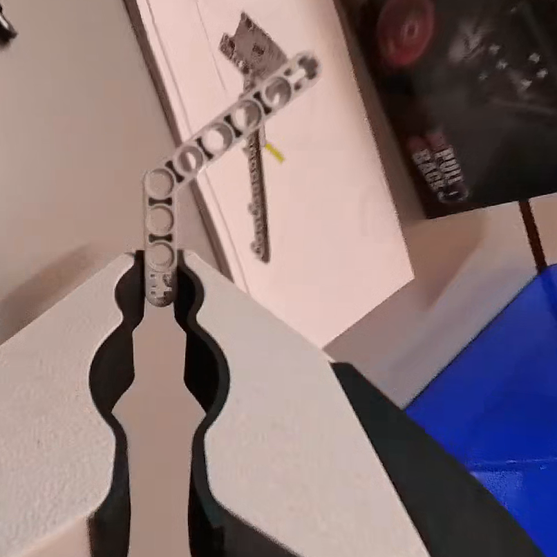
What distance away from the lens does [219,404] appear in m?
0.085

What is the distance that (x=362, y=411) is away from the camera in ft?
0.290

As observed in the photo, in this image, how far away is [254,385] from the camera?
3.53 inches

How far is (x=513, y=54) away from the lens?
0.279 metres

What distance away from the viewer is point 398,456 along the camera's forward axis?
8.1cm

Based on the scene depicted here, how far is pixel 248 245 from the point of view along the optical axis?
22.7cm

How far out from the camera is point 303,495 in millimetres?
73

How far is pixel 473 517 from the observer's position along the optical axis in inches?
2.95
